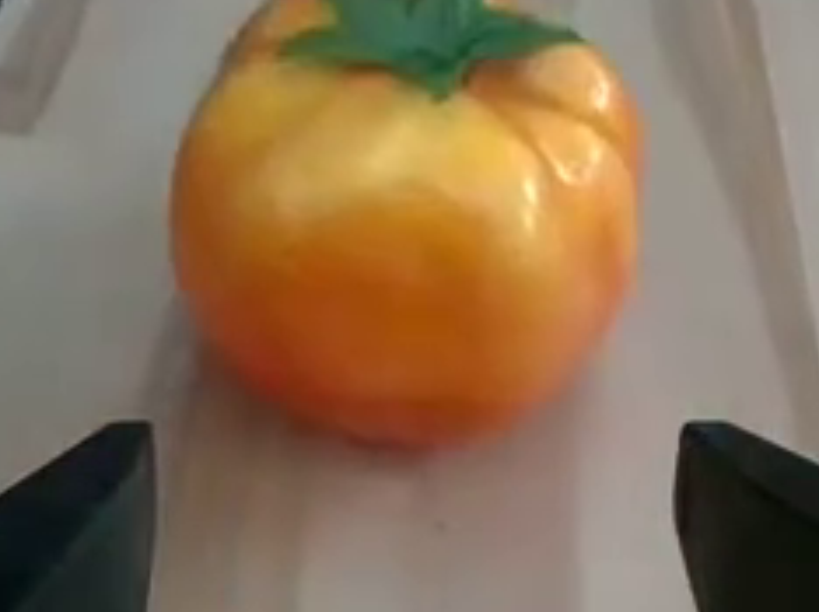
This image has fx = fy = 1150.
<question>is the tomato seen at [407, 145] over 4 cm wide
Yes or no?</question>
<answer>Yes.</answer>
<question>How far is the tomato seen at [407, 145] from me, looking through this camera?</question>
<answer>16.1 cm.</answer>
